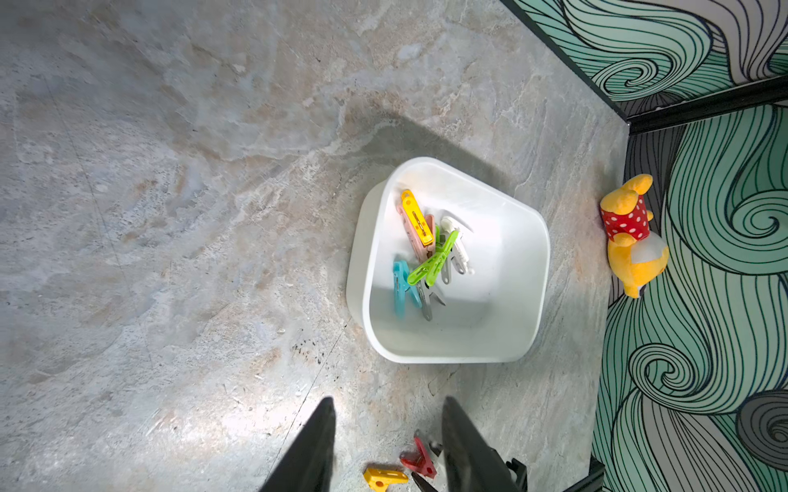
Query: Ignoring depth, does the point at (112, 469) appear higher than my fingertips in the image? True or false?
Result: False.
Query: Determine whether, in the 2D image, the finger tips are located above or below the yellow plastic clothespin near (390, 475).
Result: Above.
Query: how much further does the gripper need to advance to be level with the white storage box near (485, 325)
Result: 23.1 centimetres.
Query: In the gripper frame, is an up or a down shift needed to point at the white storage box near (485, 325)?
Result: Down.
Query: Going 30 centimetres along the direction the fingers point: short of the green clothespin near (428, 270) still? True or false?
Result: False.
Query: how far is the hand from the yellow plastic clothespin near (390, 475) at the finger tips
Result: 27.5 centimetres.
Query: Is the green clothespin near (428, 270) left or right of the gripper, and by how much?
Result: 4.3 centimetres right.
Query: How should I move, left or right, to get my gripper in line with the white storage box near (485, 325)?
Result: Right.
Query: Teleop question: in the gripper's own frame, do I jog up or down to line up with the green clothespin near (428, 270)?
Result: Down.
